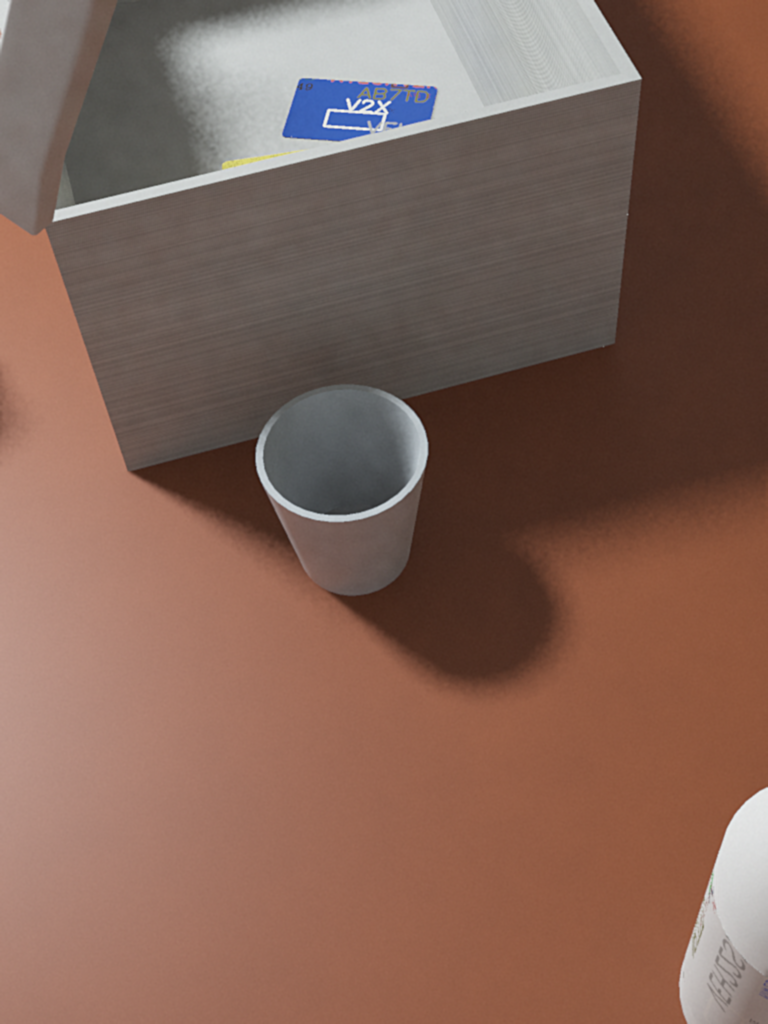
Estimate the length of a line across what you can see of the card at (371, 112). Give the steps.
Physical size: about 8.6 cm
Endpoints: (290, 107), (431, 116)
Size in the image = sqrt((431 - 290)^2 + (116 - 107)^2) = 141 px
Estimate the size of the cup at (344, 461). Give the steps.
Physical size: about 9.5 cm
Endpoints: (310, 391), (400, 572)
Size in the image = sqrt((400 - 310)^2 + (572 - 391)^2) = 202 px
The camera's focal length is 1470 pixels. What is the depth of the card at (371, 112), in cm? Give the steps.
Distance = focal length * physical size / size in the image = 1470 * 8.6 / 141 = 89.7 cm
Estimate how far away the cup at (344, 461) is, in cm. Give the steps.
Distance = focal length * physical size / size in the image = 1470 * 9.5 / 202 = 69.1 cm
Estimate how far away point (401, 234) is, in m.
0.664
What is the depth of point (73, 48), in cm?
32.5
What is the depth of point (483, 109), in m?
0.626
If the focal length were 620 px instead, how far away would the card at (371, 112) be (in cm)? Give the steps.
Distance = focal length * physical size / size in the image = 620 * 8.6 / 141 = 37.8 cm
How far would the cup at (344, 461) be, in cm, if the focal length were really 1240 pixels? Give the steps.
Distance = focal length * physical size / size in the image = 1240 * 9.5 / 202 = 58.3 cm
